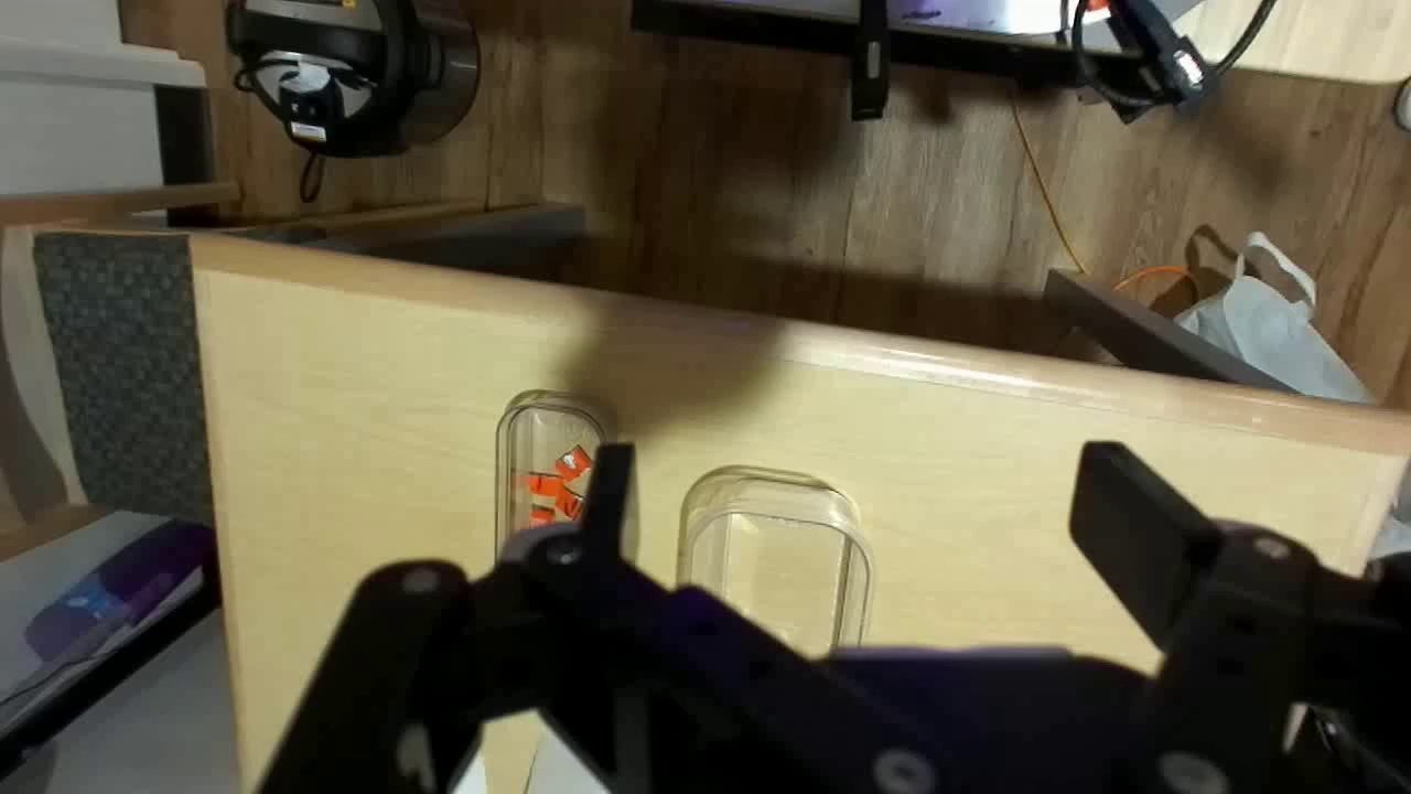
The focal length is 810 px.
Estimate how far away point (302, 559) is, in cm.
71.9
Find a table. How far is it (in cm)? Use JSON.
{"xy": [363, 363], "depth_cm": 64.9}
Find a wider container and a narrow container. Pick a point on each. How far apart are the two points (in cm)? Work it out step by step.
Wider container: pixel (776, 562), depth ≈ 62.8 cm
Narrow container: pixel (542, 426), depth ≈ 63.4 cm
Difference in the image plane ≈ 21.1 cm
Depth difference = 63.4 − 62.8 = 0.6 cm
Straight-line distance = √(difference in the image plane² + depth difference²) = √(21.1² + 0.6²) = 21.1 cm
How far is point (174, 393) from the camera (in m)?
1.05
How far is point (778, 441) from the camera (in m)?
0.60
